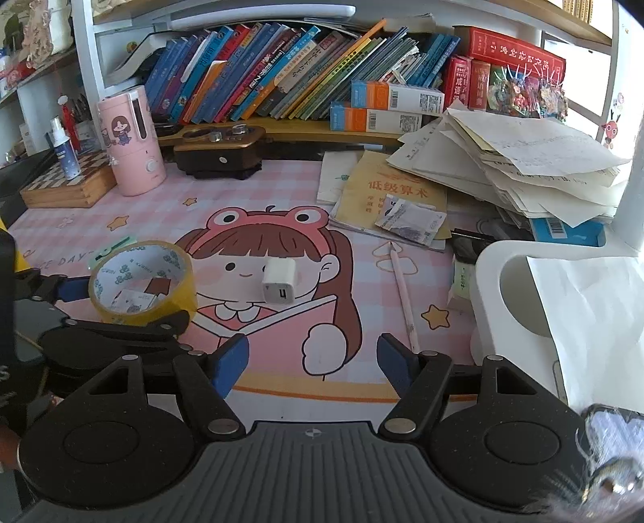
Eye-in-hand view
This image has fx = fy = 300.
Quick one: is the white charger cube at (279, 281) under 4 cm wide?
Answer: yes
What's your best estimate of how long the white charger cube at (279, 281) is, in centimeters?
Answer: 3.7 cm
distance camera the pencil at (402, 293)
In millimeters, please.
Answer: 244 mm
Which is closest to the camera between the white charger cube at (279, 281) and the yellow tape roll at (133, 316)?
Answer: the yellow tape roll
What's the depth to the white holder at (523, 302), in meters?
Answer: 0.155 m
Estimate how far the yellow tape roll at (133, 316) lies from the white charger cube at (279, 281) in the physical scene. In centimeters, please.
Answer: 11.2 cm
